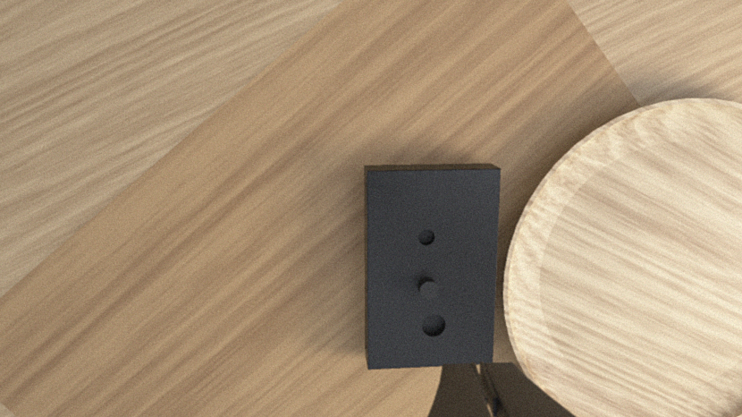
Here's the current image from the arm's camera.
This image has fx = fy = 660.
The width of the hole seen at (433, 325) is 14 millimetres.
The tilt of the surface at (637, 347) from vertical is 90 deg.
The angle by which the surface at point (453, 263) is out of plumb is 90 deg.
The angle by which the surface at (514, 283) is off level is 29 deg.
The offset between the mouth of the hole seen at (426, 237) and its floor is 6 millimetres.
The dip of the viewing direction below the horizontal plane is 77 deg.
